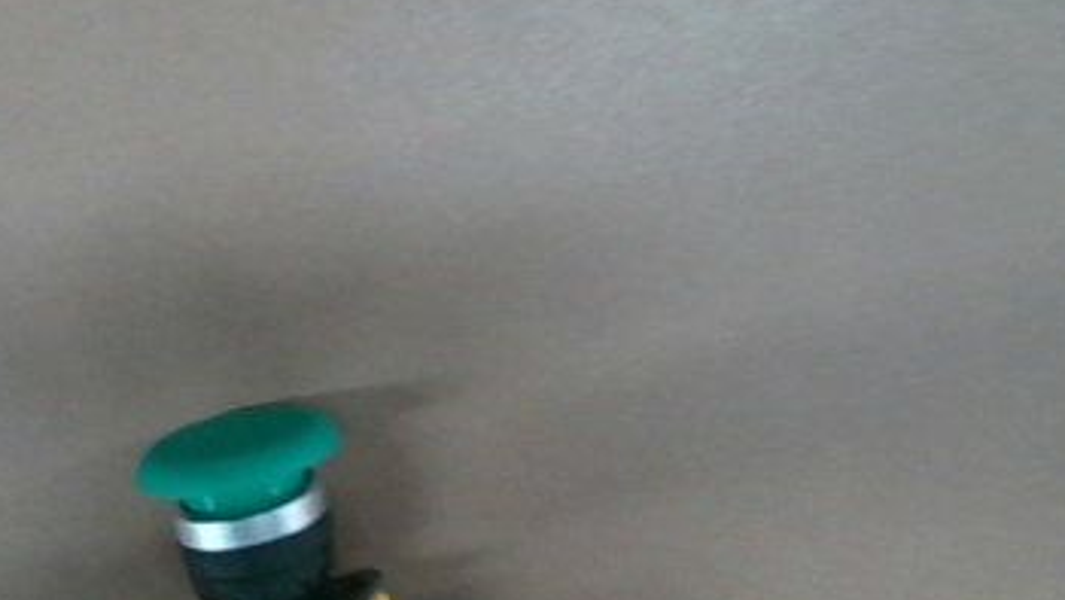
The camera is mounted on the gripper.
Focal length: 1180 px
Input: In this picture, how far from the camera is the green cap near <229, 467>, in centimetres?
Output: 22.4 cm.
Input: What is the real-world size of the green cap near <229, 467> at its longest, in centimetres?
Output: 3.9 cm.
